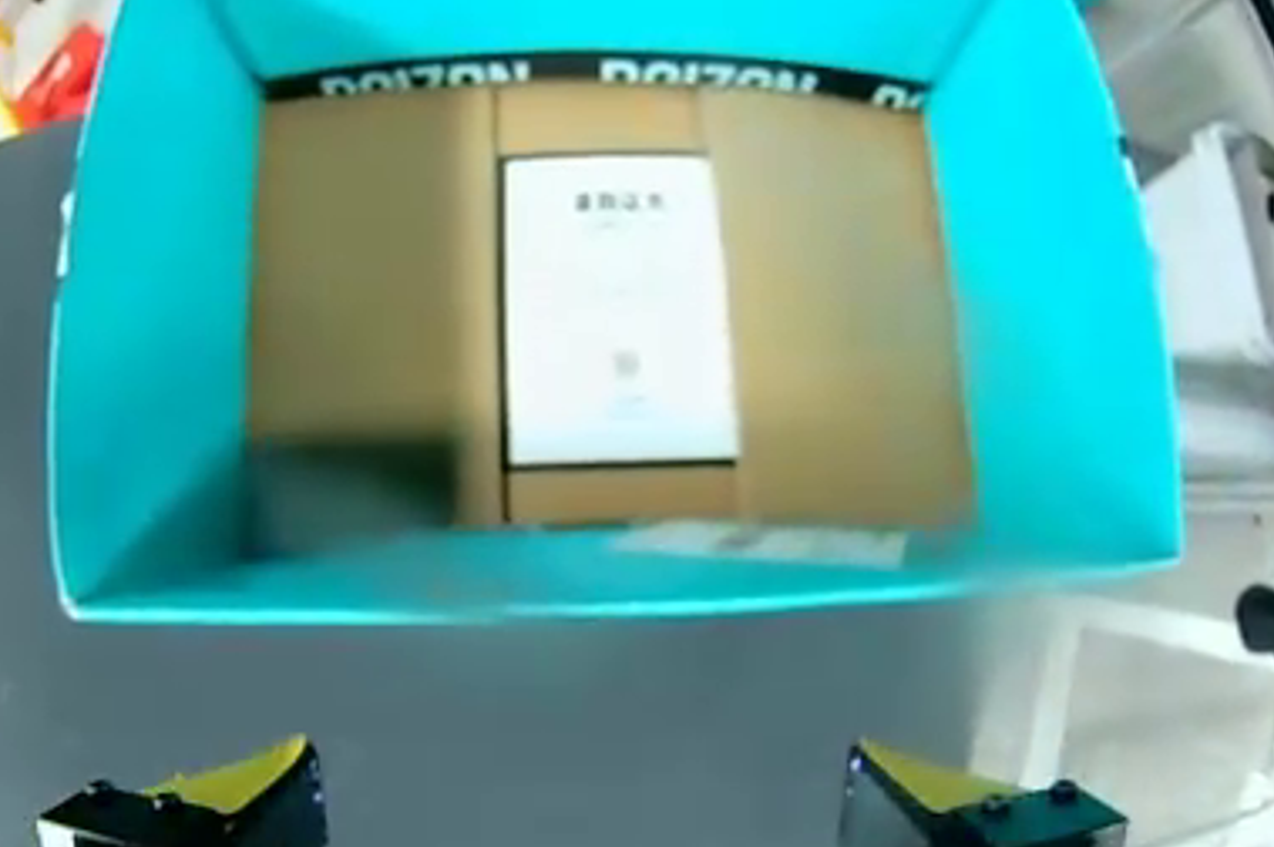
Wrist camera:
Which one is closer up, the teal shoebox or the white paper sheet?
the teal shoebox
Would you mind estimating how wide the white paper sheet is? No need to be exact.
0.11 m
